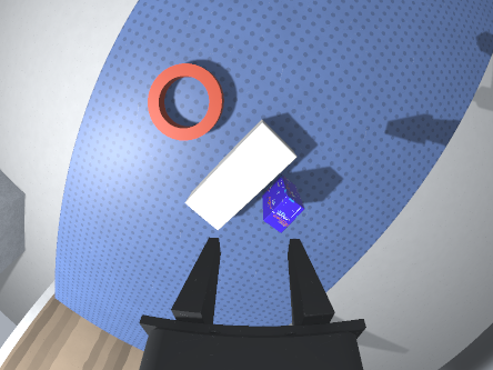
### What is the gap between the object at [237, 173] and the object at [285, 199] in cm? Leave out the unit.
1.6

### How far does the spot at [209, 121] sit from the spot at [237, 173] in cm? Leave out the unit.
8.4

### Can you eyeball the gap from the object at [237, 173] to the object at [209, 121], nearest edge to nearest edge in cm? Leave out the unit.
4.4

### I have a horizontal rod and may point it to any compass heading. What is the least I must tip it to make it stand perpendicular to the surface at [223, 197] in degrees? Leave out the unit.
90

